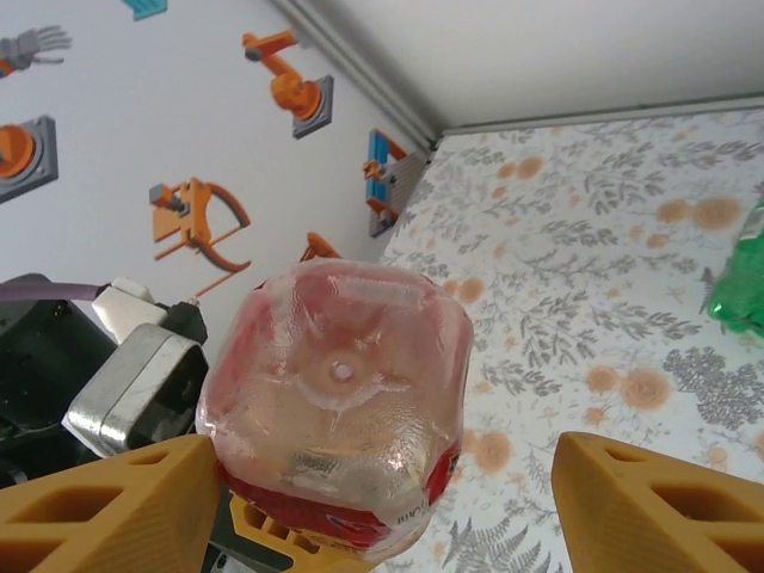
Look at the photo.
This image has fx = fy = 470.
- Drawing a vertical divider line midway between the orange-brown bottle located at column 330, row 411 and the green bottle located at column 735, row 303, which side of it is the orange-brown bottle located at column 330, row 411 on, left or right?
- left
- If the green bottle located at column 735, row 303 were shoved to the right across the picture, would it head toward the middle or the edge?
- the edge
